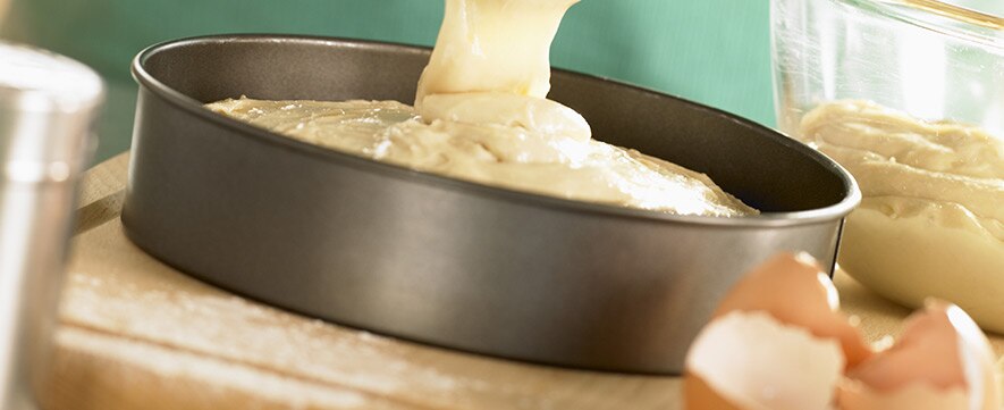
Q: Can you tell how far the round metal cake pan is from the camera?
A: 67.0 cm
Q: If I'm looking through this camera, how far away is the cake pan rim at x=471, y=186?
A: 66.3 cm
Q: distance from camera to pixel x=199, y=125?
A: 69.6 cm
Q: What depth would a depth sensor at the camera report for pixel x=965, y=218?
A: 83.7 cm
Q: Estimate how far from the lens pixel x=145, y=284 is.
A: 70.1 cm
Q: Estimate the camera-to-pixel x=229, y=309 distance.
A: 68.8 cm
